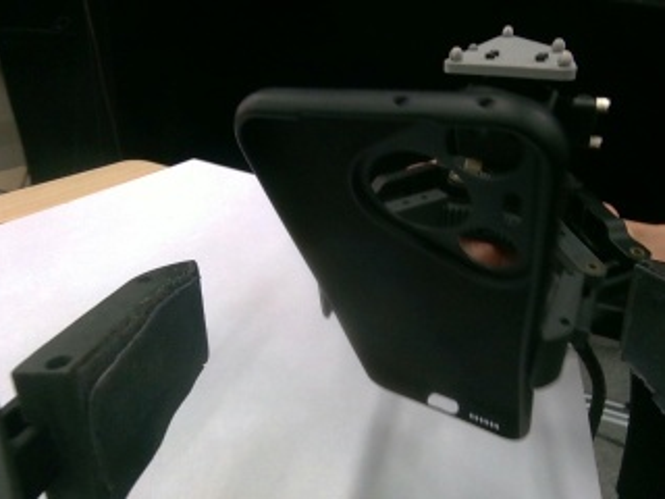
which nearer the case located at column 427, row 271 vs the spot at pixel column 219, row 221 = the case located at column 427, row 271
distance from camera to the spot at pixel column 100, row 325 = 6 cm
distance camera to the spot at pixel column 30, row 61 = 120 cm
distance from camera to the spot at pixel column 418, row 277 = 13 cm
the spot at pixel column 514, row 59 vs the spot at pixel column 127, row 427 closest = the spot at pixel column 127, row 427
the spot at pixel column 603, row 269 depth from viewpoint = 15 cm
